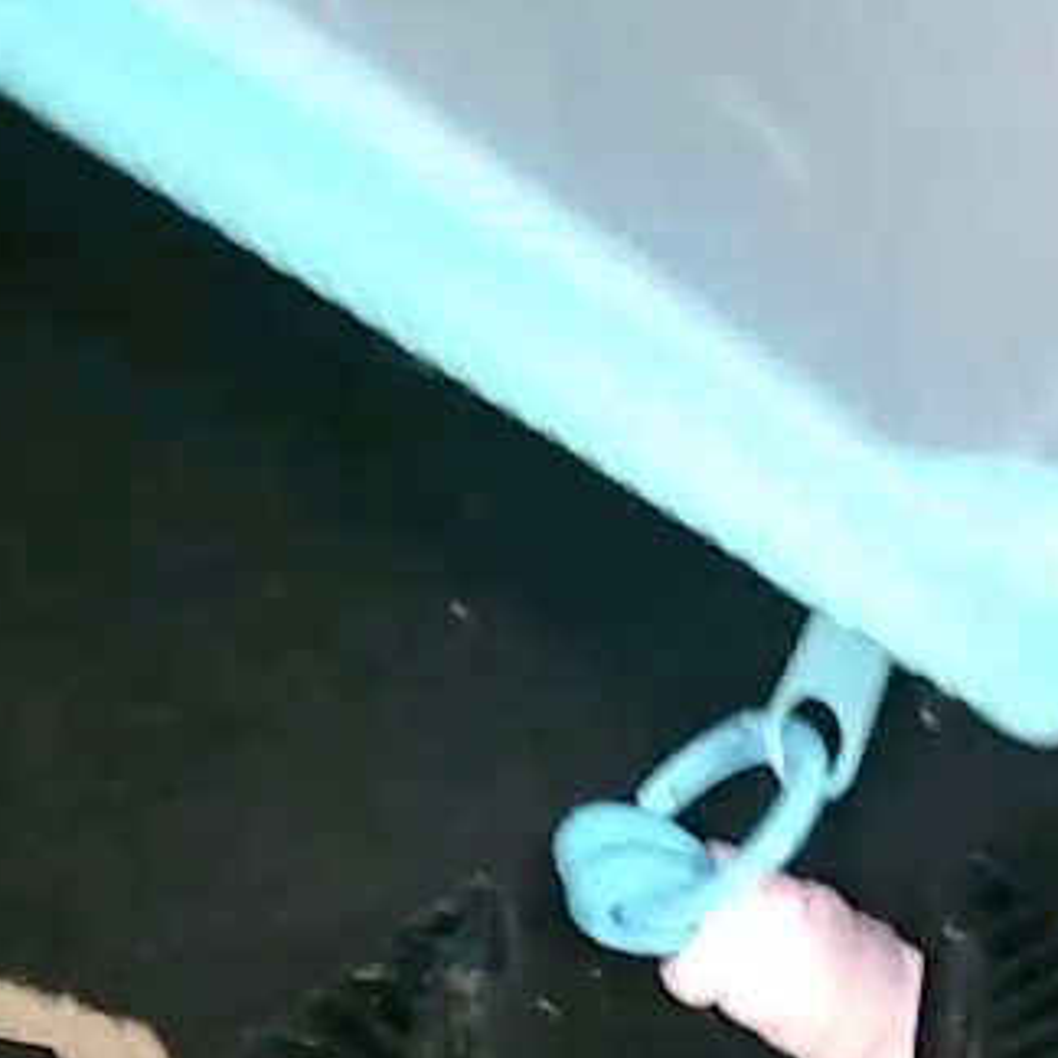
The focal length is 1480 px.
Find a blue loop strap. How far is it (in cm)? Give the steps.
Pixel: (641, 883)
Opposite edges: (691, 741), (787, 861)
Apparent size = sqrt((787 - 691)**2 + (861 - 741)**2) = 154 px
Actual size ~ 1.4 cm
Distance = focal length * actual size / apparent size = 1480 * 1.4 / 154 = 13.5 cm
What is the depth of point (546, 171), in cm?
11.8
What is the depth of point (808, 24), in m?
0.12
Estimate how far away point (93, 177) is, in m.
0.12
